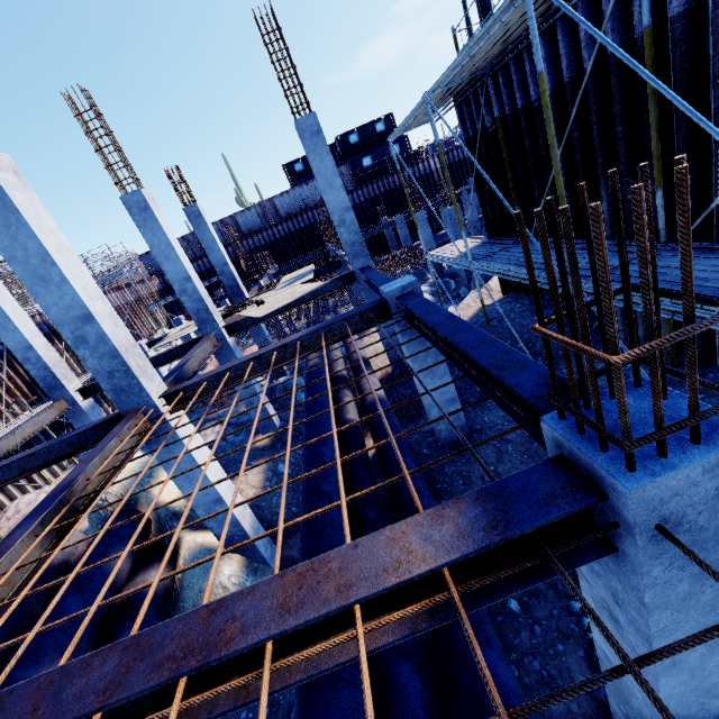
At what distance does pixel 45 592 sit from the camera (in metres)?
6.47

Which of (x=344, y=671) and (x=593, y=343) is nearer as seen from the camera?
(x=344, y=671)

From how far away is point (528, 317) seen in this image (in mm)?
9477

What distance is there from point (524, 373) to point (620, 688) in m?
2.39

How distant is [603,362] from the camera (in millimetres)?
1322

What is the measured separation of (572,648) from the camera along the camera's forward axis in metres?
4.02

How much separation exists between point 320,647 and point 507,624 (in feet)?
12.9

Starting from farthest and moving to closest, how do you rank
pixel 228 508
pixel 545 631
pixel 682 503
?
pixel 545 631 → pixel 228 508 → pixel 682 503

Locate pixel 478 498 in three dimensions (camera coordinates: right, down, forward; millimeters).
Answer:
(618, 724, 1876)

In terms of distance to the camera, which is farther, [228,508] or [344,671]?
[344,671]

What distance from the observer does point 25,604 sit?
6.15 meters

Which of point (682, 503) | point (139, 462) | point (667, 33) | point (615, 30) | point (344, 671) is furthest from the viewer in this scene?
point (139, 462)

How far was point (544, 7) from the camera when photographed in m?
5.64

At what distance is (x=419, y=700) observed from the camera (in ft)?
11.4

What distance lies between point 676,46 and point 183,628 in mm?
7777

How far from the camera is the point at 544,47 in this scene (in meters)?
6.51

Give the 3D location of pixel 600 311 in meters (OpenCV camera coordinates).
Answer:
(1.16, -0.23, 1.73)

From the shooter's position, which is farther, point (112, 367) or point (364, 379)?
point (364, 379)

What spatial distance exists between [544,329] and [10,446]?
1220cm

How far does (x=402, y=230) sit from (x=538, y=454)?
21566 mm

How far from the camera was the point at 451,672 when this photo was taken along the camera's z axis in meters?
3.57

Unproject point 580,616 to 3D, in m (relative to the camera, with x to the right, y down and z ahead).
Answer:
(2.58, 3.00, 4.21)

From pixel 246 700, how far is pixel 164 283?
37062 millimetres
